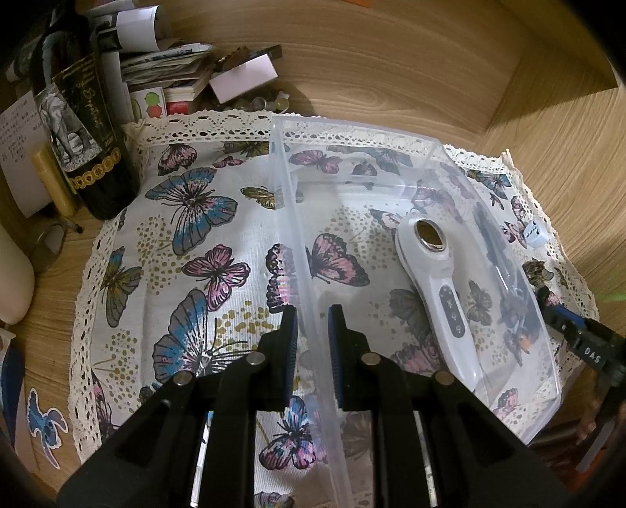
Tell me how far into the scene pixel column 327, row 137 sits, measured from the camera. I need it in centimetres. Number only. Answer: 18.3
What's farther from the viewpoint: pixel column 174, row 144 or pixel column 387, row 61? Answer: pixel column 387, row 61
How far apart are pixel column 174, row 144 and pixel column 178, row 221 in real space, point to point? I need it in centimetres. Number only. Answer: 10.0
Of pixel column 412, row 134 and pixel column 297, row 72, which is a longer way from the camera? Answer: pixel column 297, row 72
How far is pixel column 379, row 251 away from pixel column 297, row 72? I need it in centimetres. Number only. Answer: 27.3
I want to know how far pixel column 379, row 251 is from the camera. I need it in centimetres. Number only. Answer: 20.1
